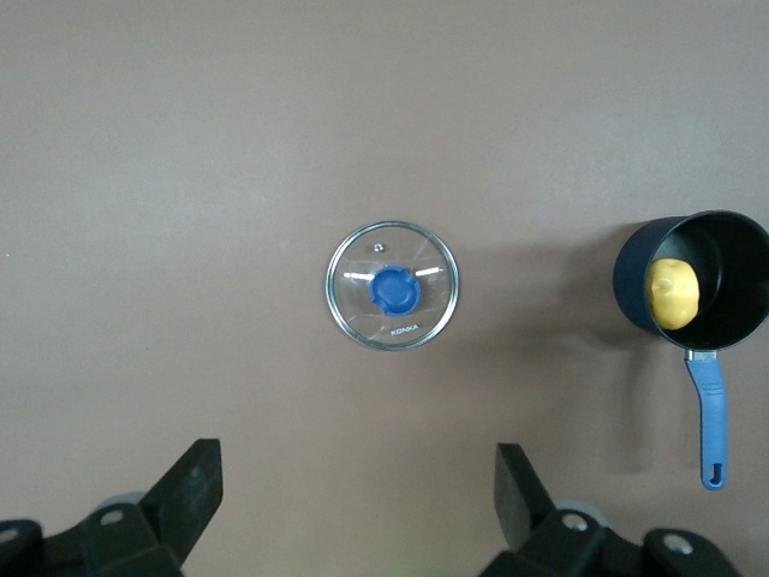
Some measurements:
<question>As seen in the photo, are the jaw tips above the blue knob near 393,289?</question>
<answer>No</answer>
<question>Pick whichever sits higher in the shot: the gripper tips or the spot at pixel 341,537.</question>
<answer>The gripper tips</answer>
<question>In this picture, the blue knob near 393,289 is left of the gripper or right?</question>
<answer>Right</answer>
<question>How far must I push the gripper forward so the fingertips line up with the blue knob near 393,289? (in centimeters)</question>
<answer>40.4 centimeters</answer>
